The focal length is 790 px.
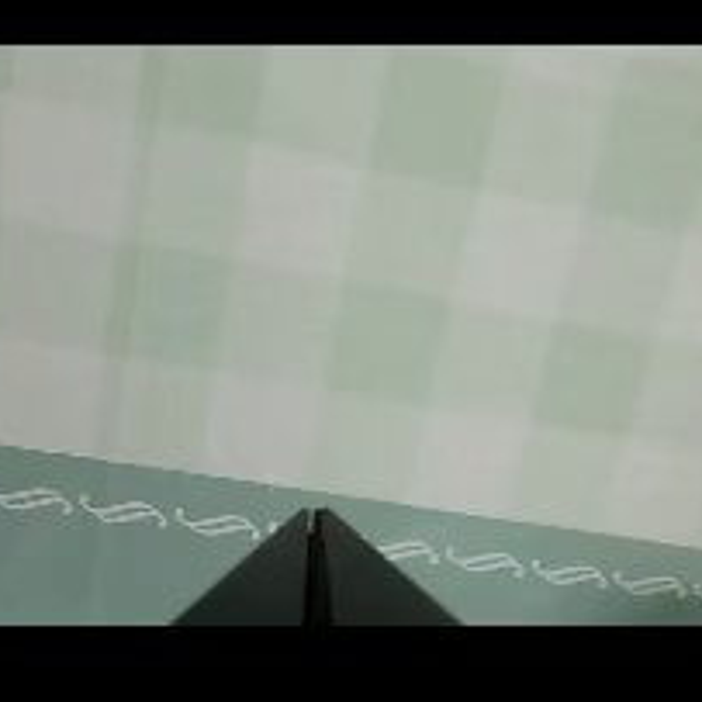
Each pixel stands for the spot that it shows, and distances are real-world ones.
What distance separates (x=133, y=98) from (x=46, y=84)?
0.028 m

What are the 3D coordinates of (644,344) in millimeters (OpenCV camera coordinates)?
(113, -2, 314)

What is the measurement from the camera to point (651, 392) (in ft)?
1.044

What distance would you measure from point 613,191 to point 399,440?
121 millimetres

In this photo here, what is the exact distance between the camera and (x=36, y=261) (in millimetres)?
272

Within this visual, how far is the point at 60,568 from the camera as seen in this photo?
29.9cm

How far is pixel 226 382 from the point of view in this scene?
293 millimetres

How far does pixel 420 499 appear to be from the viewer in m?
0.314

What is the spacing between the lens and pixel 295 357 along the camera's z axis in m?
0.295

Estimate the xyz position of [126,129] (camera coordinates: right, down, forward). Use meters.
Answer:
(-0.077, -0.075, 0.269)

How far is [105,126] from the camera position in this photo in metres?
0.267

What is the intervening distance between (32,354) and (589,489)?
22.1 centimetres

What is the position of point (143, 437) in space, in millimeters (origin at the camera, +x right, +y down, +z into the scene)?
(-78, 32, 293)

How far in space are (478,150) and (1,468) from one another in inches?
8.26

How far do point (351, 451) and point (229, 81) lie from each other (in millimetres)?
141

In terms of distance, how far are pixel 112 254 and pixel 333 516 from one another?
141 millimetres

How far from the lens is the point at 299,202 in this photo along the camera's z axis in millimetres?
282

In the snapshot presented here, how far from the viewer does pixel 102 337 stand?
0.283m
